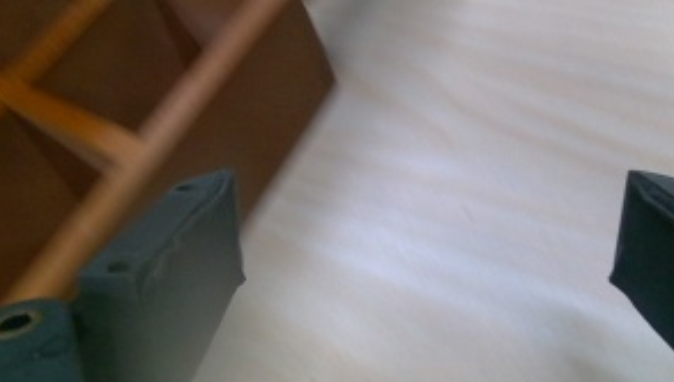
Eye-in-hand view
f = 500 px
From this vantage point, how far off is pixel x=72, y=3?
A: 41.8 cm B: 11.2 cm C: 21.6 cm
C
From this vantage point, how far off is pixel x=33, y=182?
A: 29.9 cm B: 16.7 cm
B
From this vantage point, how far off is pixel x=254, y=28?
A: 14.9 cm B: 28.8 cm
A
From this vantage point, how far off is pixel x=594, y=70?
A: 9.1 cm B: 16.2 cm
B
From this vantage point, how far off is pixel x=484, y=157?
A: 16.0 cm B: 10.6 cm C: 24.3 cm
A
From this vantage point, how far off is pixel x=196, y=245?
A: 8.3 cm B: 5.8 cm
A
